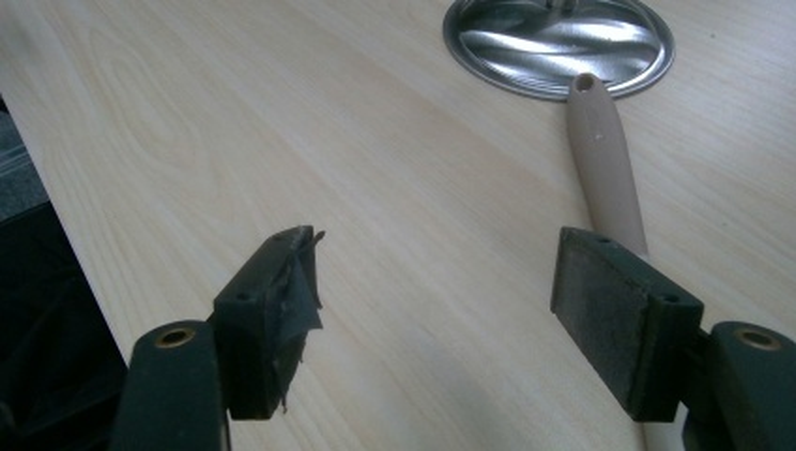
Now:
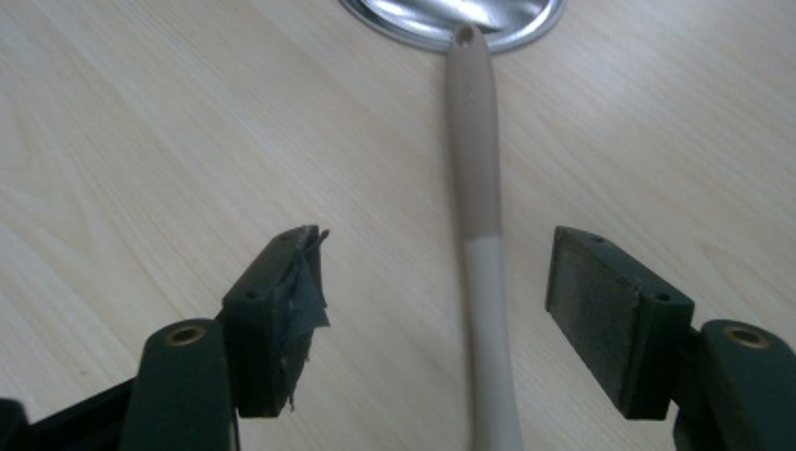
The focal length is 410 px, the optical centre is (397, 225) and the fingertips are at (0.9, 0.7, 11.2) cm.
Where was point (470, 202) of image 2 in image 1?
[609, 227]
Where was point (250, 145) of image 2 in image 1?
[395, 180]
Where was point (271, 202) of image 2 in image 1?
[416, 227]
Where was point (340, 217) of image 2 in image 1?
[482, 240]
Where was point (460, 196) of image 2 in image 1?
[598, 222]
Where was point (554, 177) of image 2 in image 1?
[691, 206]
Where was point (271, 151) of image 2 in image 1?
[413, 184]
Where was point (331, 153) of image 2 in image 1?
[467, 186]
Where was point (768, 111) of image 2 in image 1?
out of view
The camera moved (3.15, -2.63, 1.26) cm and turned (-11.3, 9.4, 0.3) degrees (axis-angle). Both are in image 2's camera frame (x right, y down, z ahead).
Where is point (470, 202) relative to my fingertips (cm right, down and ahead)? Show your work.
Match in image 1: (609, 227)
Lens distortion: small
Without the rotation = (609, 227) rotated by (11.3, -9.4, -0.3) degrees = (532, 147)
Parallax in x = 532 − 470 = 62 px
Pixels from centre = 532 − 397 = 135 px
Depth = (focal length × move right − pixels from centre × move ahead) ÷ parallax = (410 × 3.15 − 135 × 1.26) ÷ 62 = (1291.5 − 170.1) ÷ 62 = 1121.4 ÷ 62 = 18.1 cm
Right of the camera = (x − centre x) × depth ÷ focal length = (470 − 397) × 18.1 ÷ 410 = 3.2 cm
Down from the camera = (y − centre y) × depth ÷ focal length = (202 − 225) × 18.1 ÷ 410 = -1.0 cm
Offset = (right, down, depth) − fingertips = (3.2, -1.0, 18.1) − (0.9, 0.7, 11.2) = (2.3, -1.7, 6.9) cm
Would closing now pinch that exact spot? no
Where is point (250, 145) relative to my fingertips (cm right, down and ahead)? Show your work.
Match in image 1: (395, 180)
Lens distortion: small
Without the rotation = (395, 180) rotated by (11.3, -9.4, -0.3) degrees = (325, 94)
Parallax in x = 325 − 250 = 75 px
Pixels from centre = 325 − 397 = -72 px
Depth = (focal length × move right − pixels from centre × move ahead) ÷ parallax = (410 × 3.15 − (-72) × 1.26) ÷ 75 = (1291.5 − (-90.72)) ÷ 75 = 1382.22 ÷ 75 = 18.4 cm
Right of the camera = (x − centre x) × depth ÷ focal length = (250 − 397) × 18.4 ÷ 410 = -6.6 cm
Down from the camera = (y − centre y) × depth ÷ focal length = (145 − 225) × 18.4 ÷ 410 = -3.6 cm
Offset = (right, down, depth) − fingertips = (-6.6, -3.6, 18.4) − (0.9, 0.7, 11.2) = (-7.5, -4.3, 7.2) cm
Would closing now pinch that exact spot? no
